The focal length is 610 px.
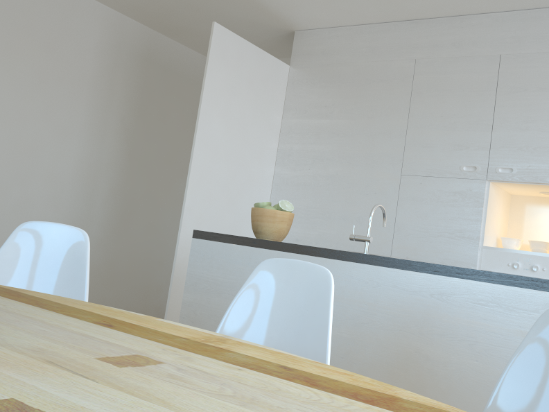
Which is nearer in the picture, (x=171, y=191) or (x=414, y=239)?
(x=414, y=239)

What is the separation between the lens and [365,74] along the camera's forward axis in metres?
4.59

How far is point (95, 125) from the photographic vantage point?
5142 millimetres

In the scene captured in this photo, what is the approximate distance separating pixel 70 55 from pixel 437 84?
2.86 metres

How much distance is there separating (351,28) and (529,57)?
4.57 ft

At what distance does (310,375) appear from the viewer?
1041 mm

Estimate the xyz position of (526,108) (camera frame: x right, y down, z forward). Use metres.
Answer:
(1.62, -0.63, 3.89)

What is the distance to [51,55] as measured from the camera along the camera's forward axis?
4.75 metres

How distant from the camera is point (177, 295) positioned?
164 inches

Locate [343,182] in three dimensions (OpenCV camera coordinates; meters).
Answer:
(0.52, -0.18, 4.58)

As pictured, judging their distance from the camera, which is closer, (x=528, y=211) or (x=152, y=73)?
(x=528, y=211)

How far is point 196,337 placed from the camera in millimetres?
1260

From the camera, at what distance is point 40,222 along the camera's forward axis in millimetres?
2163

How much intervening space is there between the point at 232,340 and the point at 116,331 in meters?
0.24

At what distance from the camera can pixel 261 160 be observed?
4802 mm

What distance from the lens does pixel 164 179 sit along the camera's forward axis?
5.84 m

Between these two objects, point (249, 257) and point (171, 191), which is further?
point (171, 191)

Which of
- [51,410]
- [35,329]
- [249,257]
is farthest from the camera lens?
[249,257]

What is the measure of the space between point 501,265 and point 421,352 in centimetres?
187

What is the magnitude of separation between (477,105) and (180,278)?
7.59 feet

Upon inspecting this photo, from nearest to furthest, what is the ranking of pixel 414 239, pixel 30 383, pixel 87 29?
pixel 30 383 → pixel 414 239 → pixel 87 29

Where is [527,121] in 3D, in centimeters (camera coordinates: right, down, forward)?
(162, -54, 388)

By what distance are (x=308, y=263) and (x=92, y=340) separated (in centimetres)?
80
